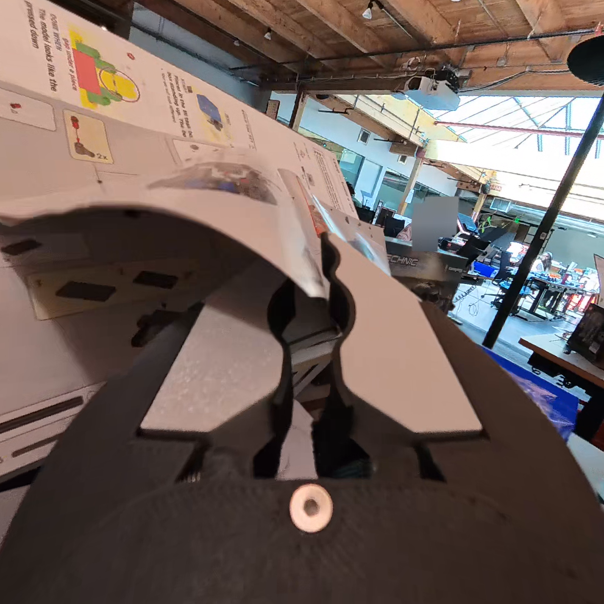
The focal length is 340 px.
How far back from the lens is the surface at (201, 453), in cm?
Roughly 6.4 centimeters.
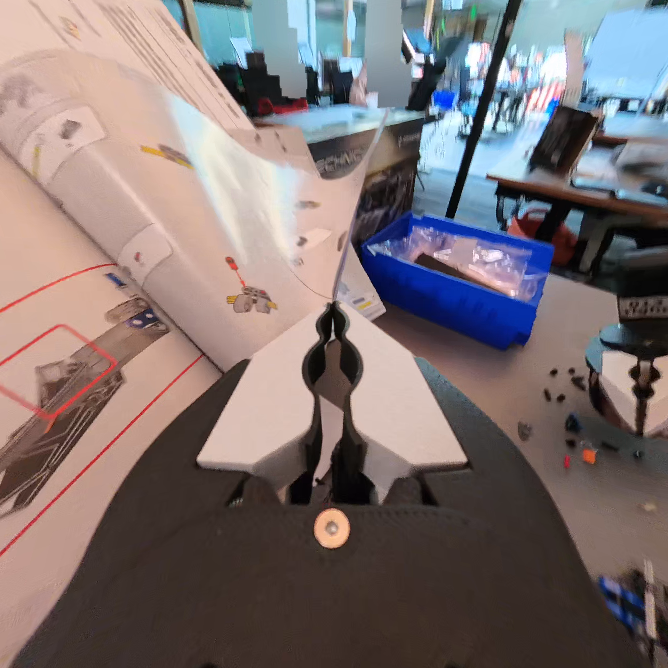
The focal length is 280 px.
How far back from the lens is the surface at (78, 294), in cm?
Roughly 12.4 centimeters.
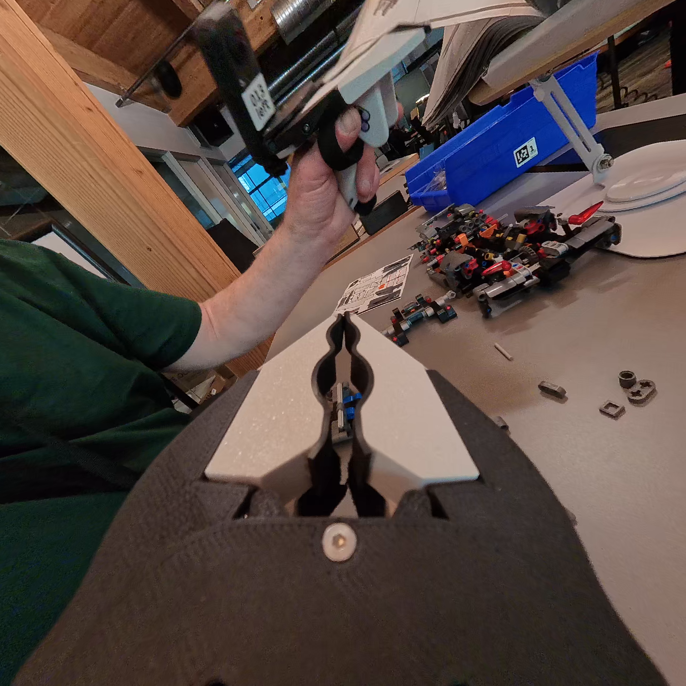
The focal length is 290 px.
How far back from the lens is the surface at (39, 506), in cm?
Roughly 22.7 centimeters.
